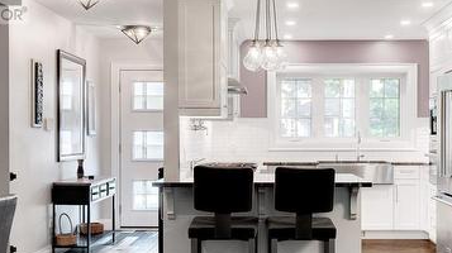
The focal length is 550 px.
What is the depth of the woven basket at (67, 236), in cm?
571.1
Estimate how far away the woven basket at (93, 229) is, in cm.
703.5
